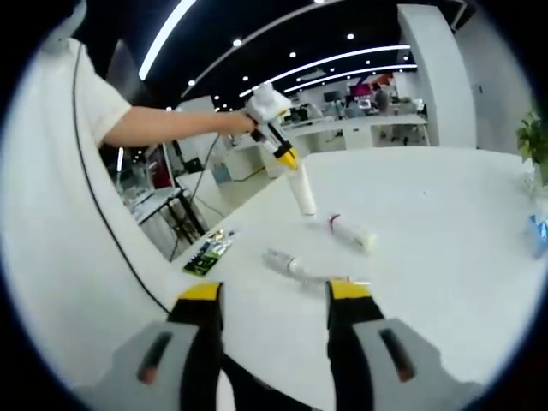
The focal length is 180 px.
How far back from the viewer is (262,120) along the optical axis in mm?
334

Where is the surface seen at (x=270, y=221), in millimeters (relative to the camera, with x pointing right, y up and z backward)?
(-17, -58, -585)

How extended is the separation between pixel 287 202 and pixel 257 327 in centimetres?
47.3

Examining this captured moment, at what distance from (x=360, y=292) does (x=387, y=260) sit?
0.277m

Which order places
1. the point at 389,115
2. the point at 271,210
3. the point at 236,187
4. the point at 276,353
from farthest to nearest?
the point at 236,187 → the point at 389,115 → the point at 271,210 → the point at 276,353

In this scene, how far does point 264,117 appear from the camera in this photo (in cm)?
32.9

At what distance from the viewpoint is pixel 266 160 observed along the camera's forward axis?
320.2cm

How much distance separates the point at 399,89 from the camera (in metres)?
3.935

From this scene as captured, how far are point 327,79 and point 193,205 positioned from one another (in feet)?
18.592

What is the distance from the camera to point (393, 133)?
2.549 metres

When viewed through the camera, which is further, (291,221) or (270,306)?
(291,221)

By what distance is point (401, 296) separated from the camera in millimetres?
212

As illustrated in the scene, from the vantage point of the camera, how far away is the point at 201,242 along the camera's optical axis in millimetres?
595

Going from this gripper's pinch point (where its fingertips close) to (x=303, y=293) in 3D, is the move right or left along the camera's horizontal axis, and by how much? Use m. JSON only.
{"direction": "right", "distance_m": 0.042}

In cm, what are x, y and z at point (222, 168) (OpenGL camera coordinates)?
(-129.3, 86.1, -418.7)

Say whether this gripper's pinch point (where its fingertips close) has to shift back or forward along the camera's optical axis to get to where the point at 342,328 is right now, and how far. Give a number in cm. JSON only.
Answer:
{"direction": "back", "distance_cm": 6.8}

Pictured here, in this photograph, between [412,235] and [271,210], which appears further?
[271,210]

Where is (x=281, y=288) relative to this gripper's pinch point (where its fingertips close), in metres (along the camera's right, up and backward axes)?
(0.001, -0.113, -0.203)

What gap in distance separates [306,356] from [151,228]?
5.548 ft

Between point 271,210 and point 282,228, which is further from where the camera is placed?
point 271,210

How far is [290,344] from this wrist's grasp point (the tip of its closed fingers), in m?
0.186

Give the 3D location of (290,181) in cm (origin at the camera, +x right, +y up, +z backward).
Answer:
(3.7, 5.4, -43.1)

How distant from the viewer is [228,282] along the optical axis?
38.5cm

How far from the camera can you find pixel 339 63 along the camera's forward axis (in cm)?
424.8

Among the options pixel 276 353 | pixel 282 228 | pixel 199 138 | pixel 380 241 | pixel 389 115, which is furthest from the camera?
pixel 199 138

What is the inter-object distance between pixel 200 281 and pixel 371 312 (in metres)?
0.452

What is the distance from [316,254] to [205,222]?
1964 mm
